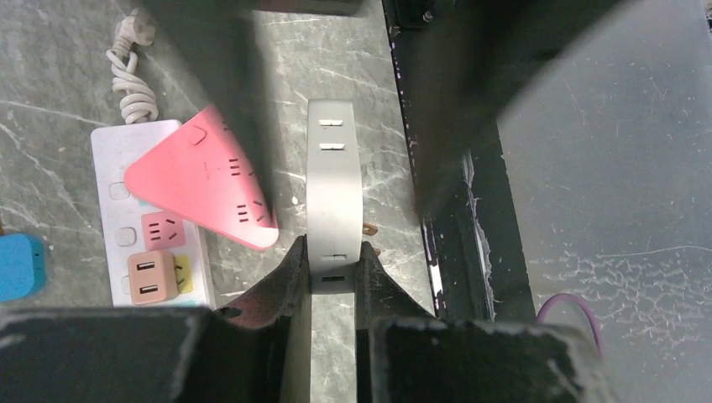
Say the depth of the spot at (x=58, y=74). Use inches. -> 13.9 inches
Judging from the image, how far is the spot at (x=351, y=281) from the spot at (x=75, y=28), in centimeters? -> 43.4 centimeters
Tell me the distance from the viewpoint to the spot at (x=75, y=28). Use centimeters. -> 36.1 centimeters
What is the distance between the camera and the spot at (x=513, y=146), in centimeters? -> 44.0 centimeters
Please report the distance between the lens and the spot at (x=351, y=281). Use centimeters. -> 9.7 centimeters
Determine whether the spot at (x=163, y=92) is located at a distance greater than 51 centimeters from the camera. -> no
